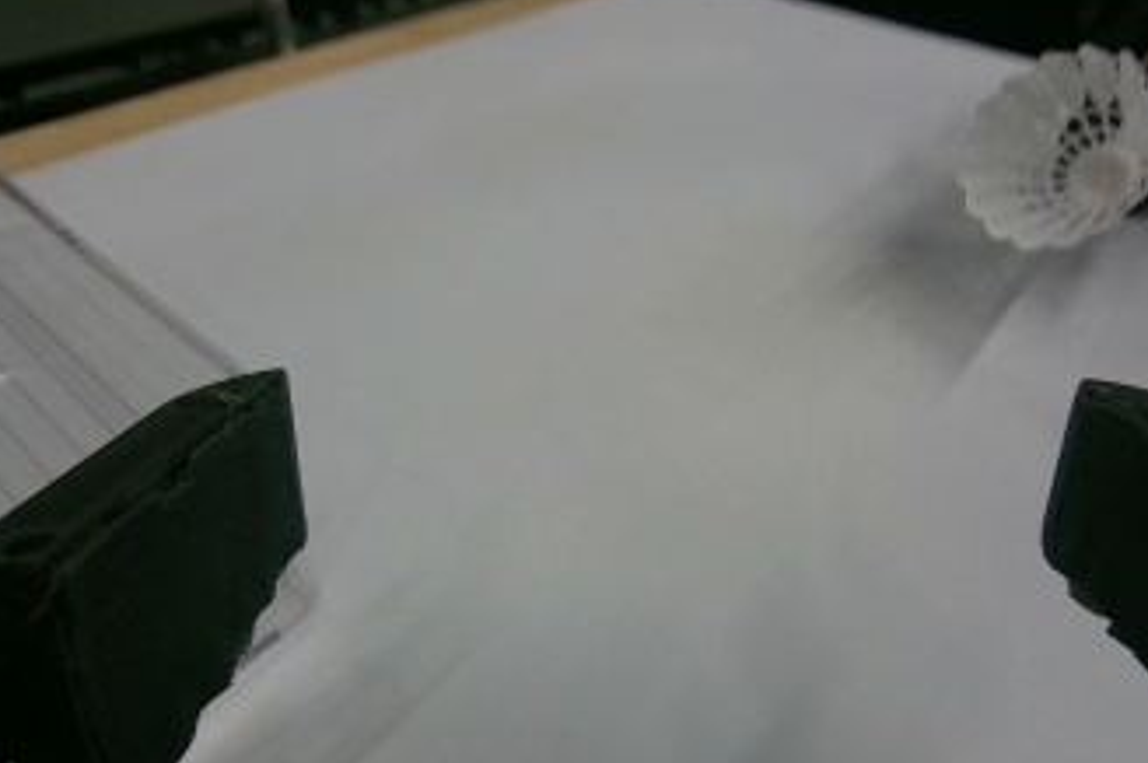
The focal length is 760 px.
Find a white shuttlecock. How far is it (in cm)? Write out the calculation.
Pixel: (1069, 152)
Endpoints: (1006, 87), (1129, 211)
Size in the image = sqrt((1129 - 1006)^2 + (211 - 87)^2) = 175 px
Real size: about 6.4 cm
Distance from the camera = focal length * real size / size in the image = 760 * 6.4 / 175 = 27.8 cm
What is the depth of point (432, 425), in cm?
25.2
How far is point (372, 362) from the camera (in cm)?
27.3
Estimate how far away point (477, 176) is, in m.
0.377
